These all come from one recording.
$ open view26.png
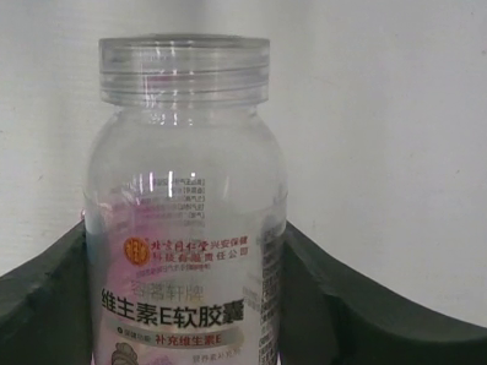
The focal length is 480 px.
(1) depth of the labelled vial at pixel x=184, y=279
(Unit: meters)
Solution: 0.100
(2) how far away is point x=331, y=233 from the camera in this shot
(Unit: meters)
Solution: 0.302
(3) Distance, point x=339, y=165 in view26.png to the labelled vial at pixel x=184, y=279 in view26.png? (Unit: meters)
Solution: 0.224
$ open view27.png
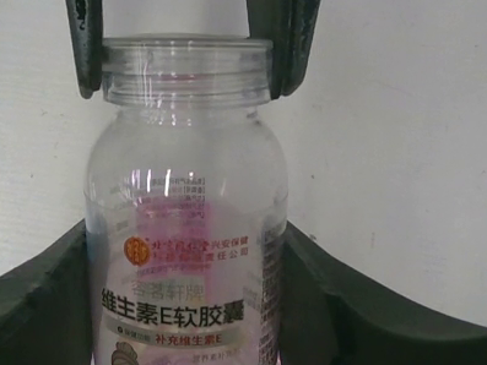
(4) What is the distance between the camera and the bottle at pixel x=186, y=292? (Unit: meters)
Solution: 0.101
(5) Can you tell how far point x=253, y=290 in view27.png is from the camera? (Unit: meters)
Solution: 0.109
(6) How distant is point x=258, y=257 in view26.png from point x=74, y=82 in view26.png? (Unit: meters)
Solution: 0.208
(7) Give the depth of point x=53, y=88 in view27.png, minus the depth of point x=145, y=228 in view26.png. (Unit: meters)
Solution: 0.162
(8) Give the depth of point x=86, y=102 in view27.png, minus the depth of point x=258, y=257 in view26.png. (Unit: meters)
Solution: 0.155
